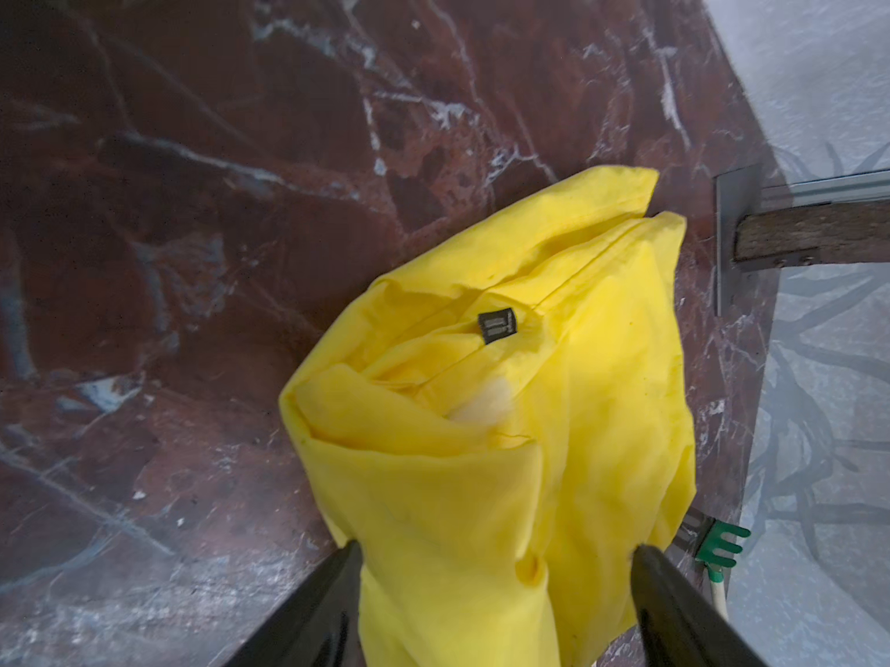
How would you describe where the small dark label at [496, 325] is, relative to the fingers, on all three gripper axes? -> 0.2 cm to the right, 0.6 cm up and 12.2 cm forward to get there.
